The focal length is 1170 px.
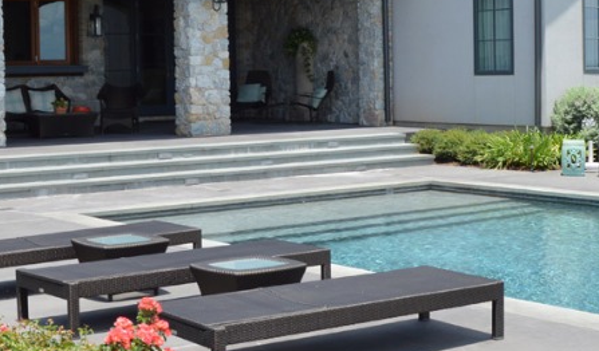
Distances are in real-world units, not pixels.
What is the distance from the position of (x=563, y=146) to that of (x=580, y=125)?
1.56m

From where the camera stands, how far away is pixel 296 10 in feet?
68.6

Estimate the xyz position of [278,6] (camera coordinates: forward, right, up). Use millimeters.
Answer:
(21432, -394, 3121)

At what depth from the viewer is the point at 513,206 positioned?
12815 millimetres

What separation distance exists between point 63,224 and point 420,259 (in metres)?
3.21

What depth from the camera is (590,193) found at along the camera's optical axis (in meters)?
12.5

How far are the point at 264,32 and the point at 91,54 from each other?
3.34 meters

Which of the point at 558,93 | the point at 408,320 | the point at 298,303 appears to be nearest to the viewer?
the point at 298,303

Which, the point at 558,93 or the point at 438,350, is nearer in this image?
the point at 438,350

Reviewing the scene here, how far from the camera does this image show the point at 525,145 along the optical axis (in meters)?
15.6

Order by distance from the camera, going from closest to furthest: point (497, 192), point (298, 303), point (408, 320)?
point (298, 303) < point (408, 320) < point (497, 192)

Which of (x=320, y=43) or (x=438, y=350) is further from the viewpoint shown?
(x=320, y=43)

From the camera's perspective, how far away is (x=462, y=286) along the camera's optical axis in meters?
6.20

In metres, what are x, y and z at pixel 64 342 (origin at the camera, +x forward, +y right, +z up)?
(4.30, -0.85, -0.60)

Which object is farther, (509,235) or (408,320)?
(509,235)

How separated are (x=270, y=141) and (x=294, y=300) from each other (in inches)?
412

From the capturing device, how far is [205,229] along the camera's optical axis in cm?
1139

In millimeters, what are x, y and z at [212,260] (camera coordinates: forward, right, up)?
(6989, -515, -502)

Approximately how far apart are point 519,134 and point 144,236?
29.8 feet

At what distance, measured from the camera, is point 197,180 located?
1485cm

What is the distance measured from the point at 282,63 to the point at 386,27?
3.30m

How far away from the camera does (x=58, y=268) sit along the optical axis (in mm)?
6782

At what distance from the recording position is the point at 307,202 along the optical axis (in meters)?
13.3
